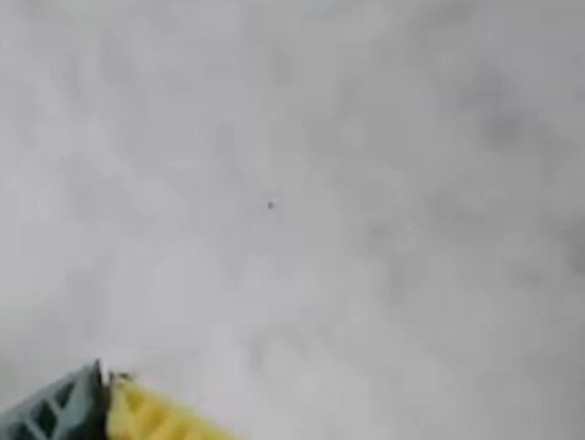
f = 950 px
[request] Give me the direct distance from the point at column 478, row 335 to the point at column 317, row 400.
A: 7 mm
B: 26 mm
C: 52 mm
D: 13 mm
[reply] B
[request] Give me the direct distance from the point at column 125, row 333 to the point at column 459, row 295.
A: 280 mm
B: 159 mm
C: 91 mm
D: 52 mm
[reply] D
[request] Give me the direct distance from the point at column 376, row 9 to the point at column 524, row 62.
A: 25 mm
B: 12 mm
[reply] A
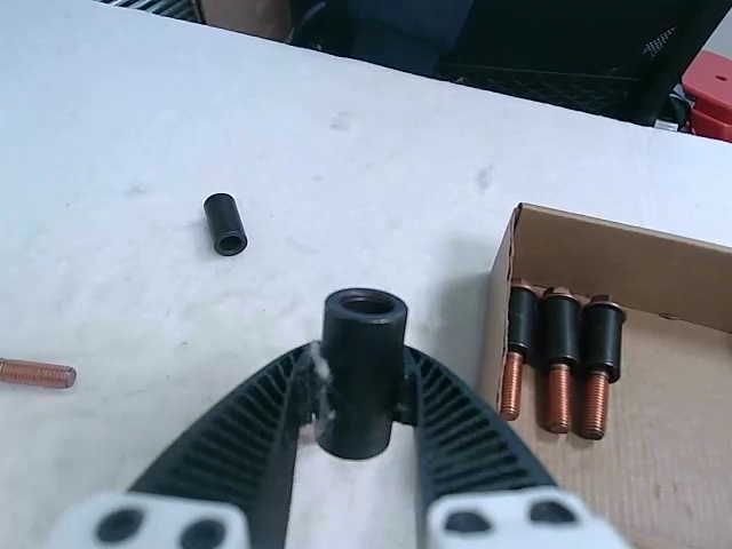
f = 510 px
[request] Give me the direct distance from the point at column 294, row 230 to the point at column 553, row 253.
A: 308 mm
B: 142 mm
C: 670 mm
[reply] B
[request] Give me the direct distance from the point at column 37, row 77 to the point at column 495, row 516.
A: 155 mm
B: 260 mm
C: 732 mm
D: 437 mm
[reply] D
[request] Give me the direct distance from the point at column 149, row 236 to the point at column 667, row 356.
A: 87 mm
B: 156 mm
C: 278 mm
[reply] C
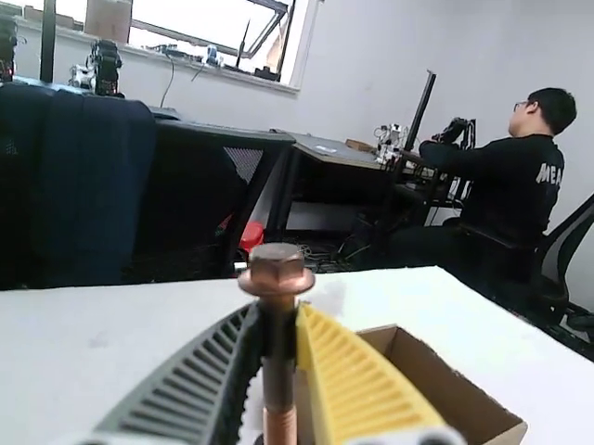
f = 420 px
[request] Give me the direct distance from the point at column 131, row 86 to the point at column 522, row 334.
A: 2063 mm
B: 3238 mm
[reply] A
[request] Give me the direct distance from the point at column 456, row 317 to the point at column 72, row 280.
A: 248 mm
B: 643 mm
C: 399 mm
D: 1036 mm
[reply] B
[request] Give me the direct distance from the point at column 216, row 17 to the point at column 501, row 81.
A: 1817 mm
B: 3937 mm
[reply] A
